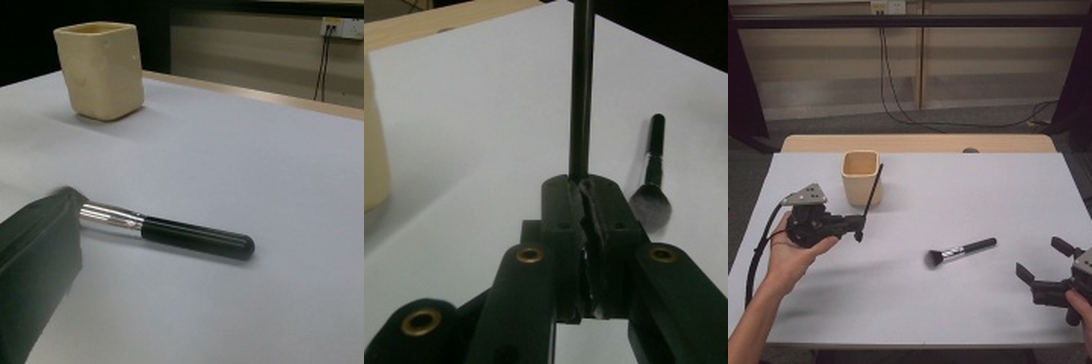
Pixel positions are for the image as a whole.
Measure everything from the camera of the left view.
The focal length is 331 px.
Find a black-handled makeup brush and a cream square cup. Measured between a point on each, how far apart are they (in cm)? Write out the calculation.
Black-handled makeup brush: at (169, 229), depth ≈ 23.3 cm
Cream square cup: at (99, 69), depth ≈ 39.0 cm
Difference across the image ≈ 19.6 cm
Depth difference = 39.0 − 23.3 = 15.7 cm
Distance = √(difference across the image² + depth difference²) = √(19.6² + 15.7²) = 25.1 cm
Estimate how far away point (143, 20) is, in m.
1.230
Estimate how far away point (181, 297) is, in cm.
20.1
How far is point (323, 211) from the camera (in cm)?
26.8
